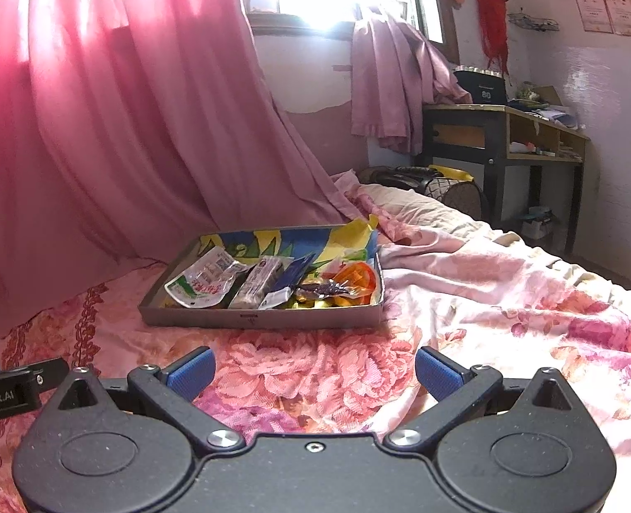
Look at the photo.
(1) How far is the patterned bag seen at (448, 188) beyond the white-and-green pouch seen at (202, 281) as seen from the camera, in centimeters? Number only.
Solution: 21
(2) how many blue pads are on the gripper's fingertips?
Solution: there are two blue pads.
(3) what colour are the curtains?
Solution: pink
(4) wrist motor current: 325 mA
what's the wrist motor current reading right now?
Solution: 325 mA
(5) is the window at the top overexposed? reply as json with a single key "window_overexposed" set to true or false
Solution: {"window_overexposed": true}
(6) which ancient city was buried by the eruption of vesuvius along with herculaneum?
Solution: pompeii
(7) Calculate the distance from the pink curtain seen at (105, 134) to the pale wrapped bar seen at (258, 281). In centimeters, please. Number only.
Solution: 49
